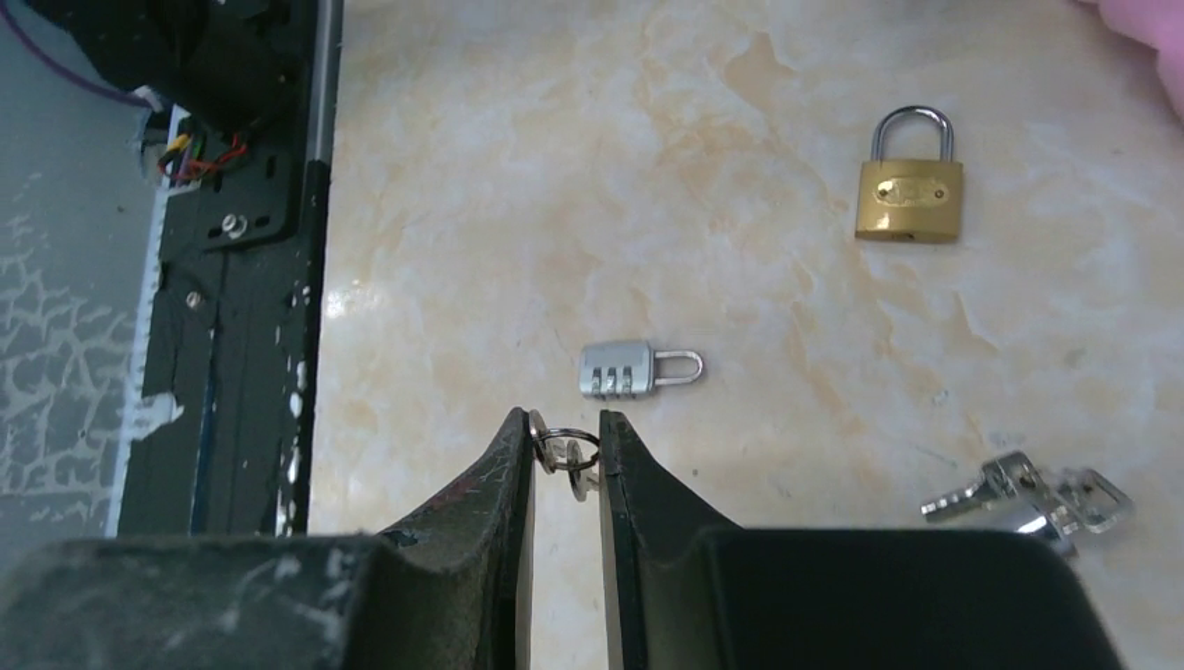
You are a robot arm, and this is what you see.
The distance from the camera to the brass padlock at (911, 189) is 236 millimeters.
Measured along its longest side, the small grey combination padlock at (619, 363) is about 53 millimeters.
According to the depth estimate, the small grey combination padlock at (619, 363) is 258 millimeters from the camera.
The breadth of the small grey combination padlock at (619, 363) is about 23 millimeters.
